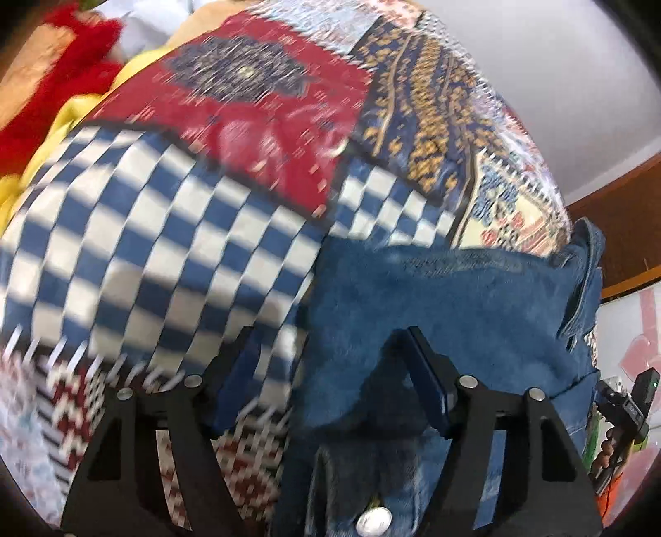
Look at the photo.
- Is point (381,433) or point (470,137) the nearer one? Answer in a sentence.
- Point (381,433) is nearer the lens.
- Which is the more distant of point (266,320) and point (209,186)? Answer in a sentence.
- It's point (266,320).
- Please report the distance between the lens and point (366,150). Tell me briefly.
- 13.8 centimetres or so.
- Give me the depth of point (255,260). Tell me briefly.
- Roughly 10.8 centimetres from the viewpoint.
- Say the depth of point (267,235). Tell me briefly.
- Roughly 11.0 centimetres from the viewpoint.
